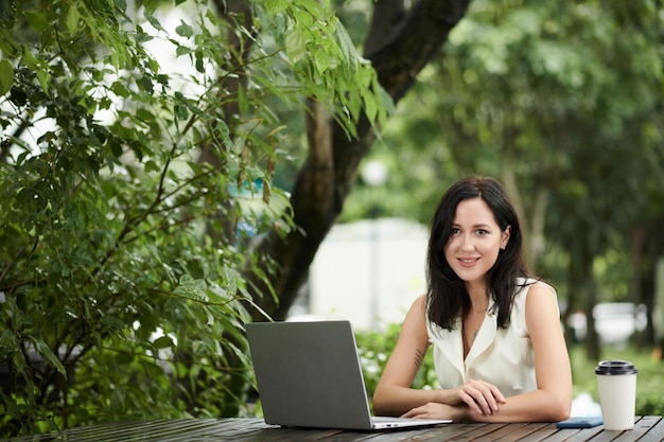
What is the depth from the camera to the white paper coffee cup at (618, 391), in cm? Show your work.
Opposite edges: (615, 360), (615, 430)
True size across the view ≈ 19.6 cm
Apparent size = 430 − 360 = 70 px
Focal length ≈ 1100 px
Depth = focal length × true size ÷ apparent size = 1100 × 19.6 ÷ 70 = 308.0 cm
